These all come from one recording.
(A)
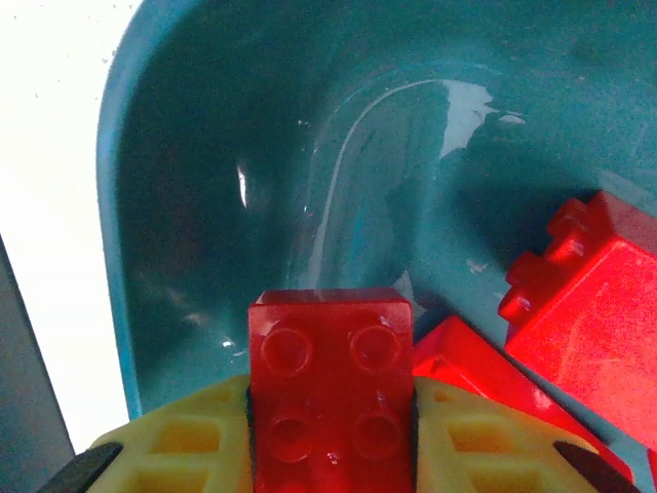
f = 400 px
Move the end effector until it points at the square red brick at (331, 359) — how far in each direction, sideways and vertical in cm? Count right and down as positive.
-0.1, -1.8
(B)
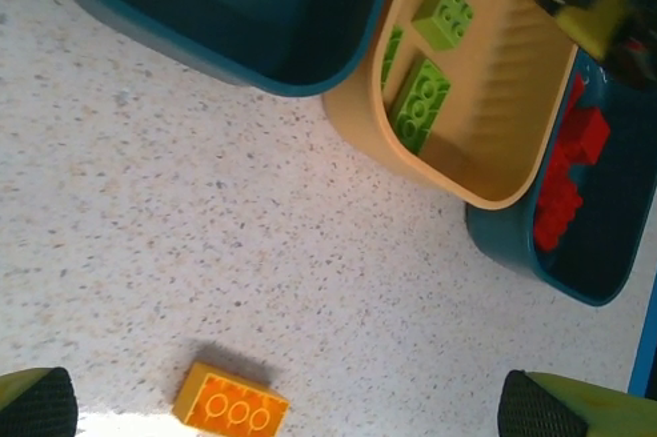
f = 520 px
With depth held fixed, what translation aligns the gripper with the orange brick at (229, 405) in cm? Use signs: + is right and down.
-3.3, +16.4
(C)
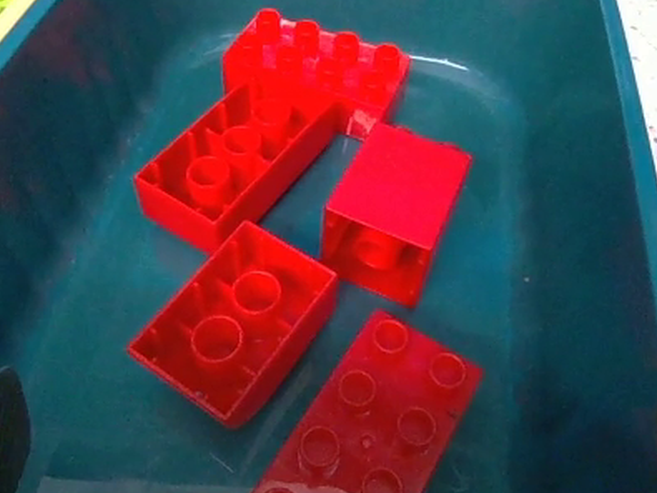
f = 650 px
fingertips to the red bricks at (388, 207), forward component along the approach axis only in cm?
8.8
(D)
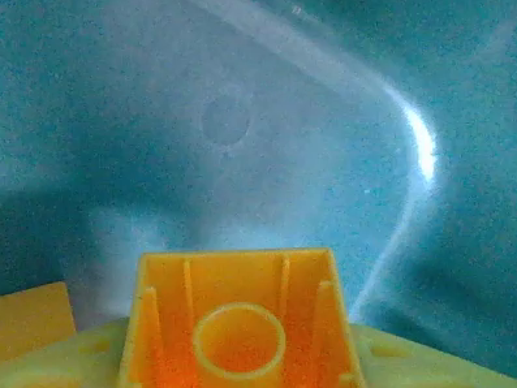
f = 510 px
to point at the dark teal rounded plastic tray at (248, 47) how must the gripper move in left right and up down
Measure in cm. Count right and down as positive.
+0.1, -4.4
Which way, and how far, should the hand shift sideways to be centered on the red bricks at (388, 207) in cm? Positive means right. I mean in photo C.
+1.4
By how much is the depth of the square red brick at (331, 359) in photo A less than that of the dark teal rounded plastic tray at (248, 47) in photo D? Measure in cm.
3.6
